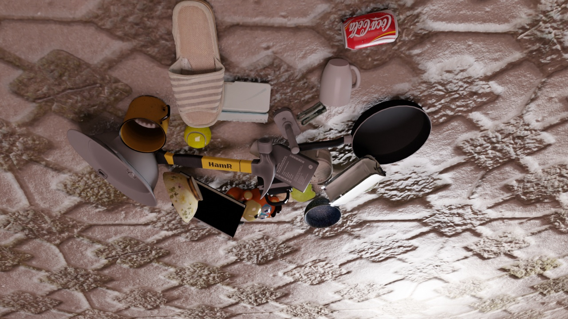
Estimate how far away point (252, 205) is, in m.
1.13
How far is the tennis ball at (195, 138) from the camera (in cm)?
99.0
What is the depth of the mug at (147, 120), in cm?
93.2
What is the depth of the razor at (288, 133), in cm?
97.9
